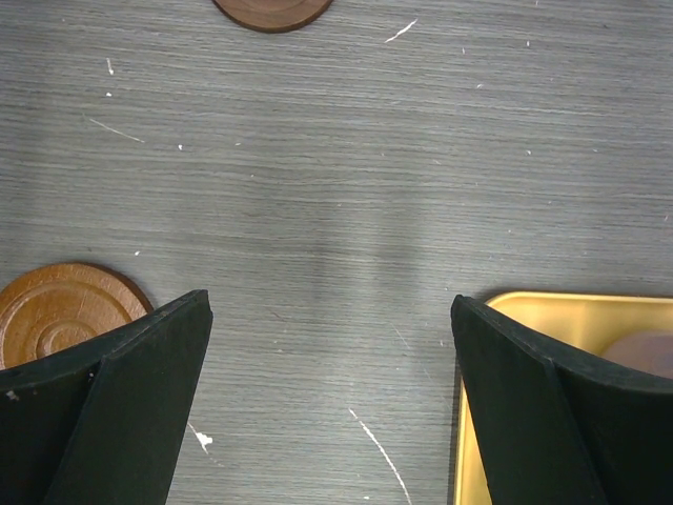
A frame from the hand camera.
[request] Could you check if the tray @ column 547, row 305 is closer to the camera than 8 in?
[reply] no
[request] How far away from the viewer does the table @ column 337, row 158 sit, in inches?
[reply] 10.4 in
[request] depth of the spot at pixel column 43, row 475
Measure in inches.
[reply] 2.6 in
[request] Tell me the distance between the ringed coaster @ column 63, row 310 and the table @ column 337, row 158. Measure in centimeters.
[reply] 19.6 cm
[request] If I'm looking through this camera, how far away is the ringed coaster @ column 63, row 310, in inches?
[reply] 10.0 in
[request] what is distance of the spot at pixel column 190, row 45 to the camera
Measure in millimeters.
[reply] 259 mm
